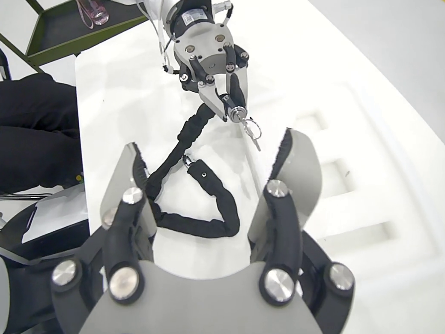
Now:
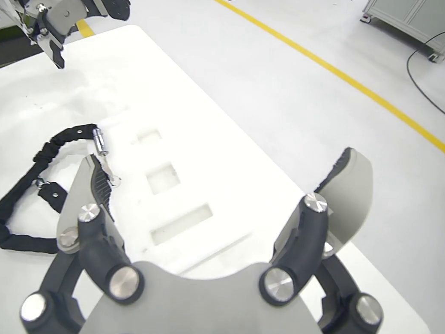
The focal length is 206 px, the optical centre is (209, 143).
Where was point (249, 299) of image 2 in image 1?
on the gripper
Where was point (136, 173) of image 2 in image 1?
hidden
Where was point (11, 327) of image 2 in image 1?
hidden
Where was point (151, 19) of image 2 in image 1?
out of view
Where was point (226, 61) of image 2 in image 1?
[347, 14]
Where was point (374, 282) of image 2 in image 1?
out of view
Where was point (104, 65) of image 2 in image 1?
[242, 25]
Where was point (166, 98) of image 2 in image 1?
[320, 71]
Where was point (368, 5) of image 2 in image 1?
out of view
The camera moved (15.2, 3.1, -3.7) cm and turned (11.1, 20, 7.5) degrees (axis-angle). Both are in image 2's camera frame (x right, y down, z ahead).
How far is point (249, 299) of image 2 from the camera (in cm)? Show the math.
Same point in image 1: it moves with the camera, so can't triangulate
Estimated depth ≈ 5.5 cm
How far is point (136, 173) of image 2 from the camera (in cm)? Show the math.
Same point in image 1: hidden, so can't triangulate
Estimated depth ≈ 35.3 cm
